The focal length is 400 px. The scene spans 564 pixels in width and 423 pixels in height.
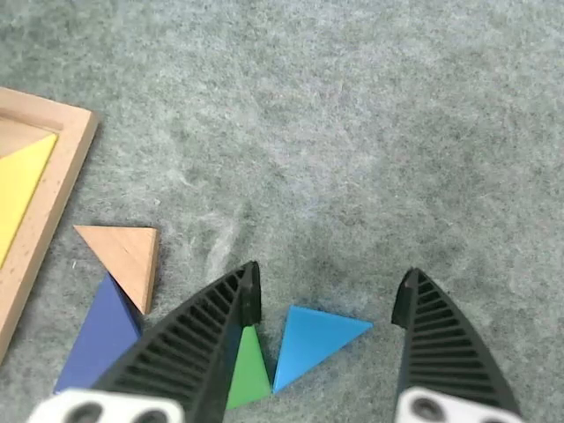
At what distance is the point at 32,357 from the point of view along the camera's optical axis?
169 mm

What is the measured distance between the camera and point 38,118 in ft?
0.630

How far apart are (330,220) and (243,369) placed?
7.6cm

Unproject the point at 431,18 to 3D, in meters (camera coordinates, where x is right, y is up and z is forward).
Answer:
(0.083, 0.102, 0.219)

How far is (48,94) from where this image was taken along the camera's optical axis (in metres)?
0.198

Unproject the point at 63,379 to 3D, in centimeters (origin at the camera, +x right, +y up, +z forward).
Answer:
(-8.6, -6.9, 16.0)

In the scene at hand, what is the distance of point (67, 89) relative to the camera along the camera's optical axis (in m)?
0.199

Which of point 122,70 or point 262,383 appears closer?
point 262,383

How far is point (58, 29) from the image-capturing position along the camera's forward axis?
0.207 metres

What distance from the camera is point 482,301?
0.598ft

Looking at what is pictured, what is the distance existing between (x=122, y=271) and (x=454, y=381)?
0.449ft

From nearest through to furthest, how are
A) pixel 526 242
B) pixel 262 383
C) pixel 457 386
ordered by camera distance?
1. pixel 457 386
2. pixel 262 383
3. pixel 526 242

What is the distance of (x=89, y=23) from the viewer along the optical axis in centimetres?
20.8

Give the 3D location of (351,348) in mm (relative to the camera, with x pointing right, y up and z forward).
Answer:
(32, -62, 175)

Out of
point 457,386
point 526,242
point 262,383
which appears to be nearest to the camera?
point 457,386

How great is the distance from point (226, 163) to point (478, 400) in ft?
0.471

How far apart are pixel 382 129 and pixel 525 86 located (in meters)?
0.081

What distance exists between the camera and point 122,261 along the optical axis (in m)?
0.174

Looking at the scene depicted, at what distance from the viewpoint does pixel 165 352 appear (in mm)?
92

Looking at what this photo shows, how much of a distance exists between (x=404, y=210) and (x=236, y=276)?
0.341 feet

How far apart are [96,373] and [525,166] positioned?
8.58 inches

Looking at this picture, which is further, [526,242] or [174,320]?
[526,242]

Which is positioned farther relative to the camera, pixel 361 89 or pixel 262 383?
pixel 361 89
